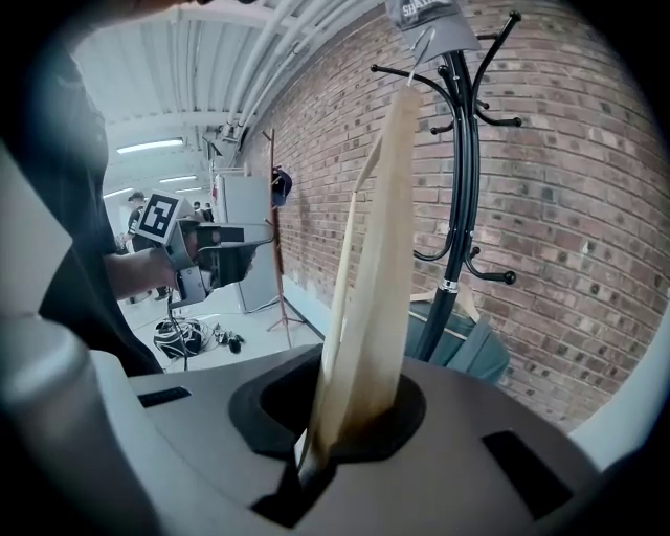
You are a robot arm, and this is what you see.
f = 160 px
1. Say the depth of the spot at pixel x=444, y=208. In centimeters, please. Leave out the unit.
51.3
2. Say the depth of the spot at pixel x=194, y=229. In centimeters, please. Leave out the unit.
16.2
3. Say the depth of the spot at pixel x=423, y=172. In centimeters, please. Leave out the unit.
53.2
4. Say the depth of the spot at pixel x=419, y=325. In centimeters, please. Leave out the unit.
48.0
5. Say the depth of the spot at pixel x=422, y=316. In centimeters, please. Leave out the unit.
46.5
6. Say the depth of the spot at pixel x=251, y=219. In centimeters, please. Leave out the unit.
148.5
